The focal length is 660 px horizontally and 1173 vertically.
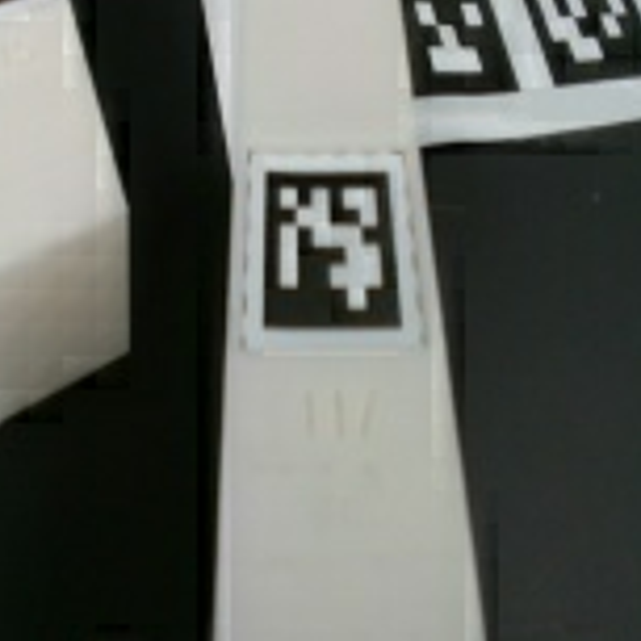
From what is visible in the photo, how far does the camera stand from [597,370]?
186 mm

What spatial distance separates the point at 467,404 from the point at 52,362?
0.101 m

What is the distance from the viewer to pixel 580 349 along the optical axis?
7.35 inches

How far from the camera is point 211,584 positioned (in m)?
0.142

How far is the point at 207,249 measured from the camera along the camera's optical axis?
171 millimetres

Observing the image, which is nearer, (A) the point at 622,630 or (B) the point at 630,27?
(A) the point at 622,630

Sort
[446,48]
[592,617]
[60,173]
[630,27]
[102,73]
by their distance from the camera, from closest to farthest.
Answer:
[60,173]
[592,617]
[102,73]
[446,48]
[630,27]

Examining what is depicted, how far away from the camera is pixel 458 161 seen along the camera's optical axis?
0.661 feet

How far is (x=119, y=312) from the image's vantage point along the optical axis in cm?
14.6

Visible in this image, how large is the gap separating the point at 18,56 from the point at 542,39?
167 millimetres

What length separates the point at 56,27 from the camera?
144 millimetres

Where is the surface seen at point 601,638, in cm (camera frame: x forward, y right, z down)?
(15.8, 6.6, 4.3)

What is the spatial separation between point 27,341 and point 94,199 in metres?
0.023

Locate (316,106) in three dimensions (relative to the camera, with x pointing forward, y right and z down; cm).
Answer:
(11.7, -0.1, -2.1)

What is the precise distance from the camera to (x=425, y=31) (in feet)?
0.713

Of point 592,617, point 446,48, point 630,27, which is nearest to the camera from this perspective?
point 592,617

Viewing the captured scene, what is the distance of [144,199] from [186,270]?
16 mm

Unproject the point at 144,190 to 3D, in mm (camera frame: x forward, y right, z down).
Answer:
(173, -46, -19)

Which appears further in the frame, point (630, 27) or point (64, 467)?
point (630, 27)

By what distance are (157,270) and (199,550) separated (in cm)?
4.4

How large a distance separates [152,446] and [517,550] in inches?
3.47

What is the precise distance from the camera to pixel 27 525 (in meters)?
0.138

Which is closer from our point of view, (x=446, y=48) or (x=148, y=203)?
(x=148, y=203)
